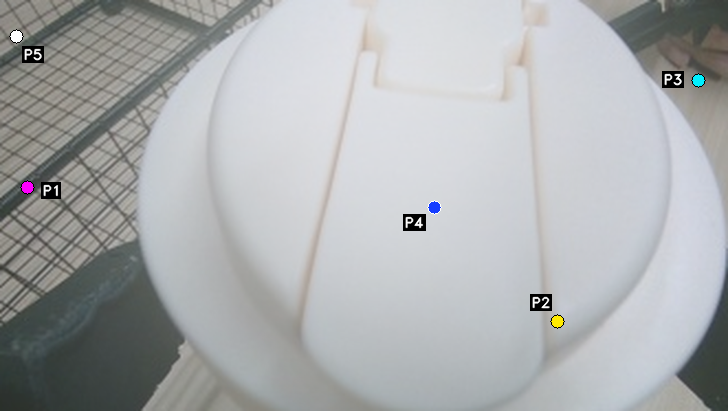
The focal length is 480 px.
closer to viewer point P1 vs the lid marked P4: The lid marked P4.
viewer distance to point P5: 13.5 in.
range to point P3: 12.8 in.
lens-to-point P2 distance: 2.0 in.
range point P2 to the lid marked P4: 0.7 in.
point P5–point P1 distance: 10.6 in.
